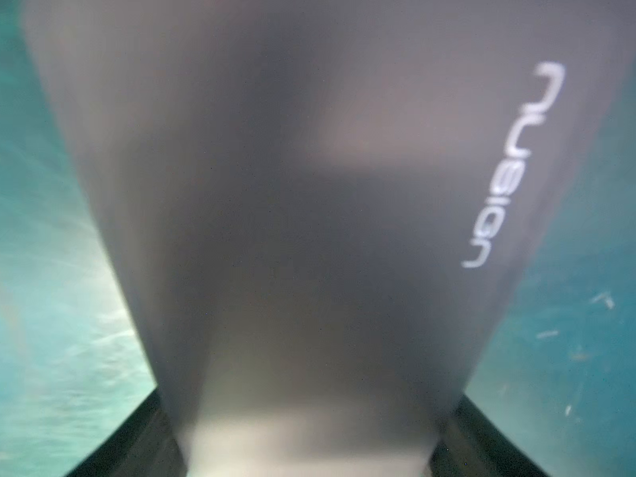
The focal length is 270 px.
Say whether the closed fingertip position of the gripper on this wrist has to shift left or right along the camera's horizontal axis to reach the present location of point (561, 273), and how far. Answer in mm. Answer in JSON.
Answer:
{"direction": "right", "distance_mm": 86}

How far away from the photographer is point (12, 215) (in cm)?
6.6

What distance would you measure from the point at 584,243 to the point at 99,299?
153mm

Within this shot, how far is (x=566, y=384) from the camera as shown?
12.4 cm

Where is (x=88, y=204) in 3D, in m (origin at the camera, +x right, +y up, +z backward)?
(-0.063, 0.009, -0.066)

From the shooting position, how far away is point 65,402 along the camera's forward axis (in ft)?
0.344

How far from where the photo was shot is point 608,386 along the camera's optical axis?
0.416 feet

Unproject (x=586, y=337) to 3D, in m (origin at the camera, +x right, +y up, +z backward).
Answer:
(0.098, -0.034, -0.111)

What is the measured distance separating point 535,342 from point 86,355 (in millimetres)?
168

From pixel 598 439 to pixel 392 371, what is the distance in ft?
0.460

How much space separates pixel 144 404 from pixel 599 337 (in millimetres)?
155

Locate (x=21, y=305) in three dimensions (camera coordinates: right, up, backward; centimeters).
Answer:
(-9.9, -2.1, -8.0)

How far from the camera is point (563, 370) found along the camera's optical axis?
119mm

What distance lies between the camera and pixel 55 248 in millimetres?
72

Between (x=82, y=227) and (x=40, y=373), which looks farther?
(x=40, y=373)

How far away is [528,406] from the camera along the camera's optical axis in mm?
130

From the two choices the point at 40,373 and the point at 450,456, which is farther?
the point at 40,373

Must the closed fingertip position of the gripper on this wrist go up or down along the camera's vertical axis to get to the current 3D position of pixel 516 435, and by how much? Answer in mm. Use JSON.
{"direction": "down", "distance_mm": 40}

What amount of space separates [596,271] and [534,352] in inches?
1.41

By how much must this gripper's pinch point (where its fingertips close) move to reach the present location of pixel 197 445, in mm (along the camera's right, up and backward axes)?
(-27, -11, 17)

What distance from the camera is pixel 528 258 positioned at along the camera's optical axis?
0.090 metres

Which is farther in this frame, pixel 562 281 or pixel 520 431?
pixel 520 431

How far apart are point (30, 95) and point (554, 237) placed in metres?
0.144

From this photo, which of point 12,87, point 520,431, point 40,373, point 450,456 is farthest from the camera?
point 520,431

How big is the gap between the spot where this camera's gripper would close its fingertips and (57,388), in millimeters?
98

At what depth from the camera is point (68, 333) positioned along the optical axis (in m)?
0.087

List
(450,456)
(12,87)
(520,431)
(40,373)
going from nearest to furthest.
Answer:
(12,87)
(450,456)
(40,373)
(520,431)
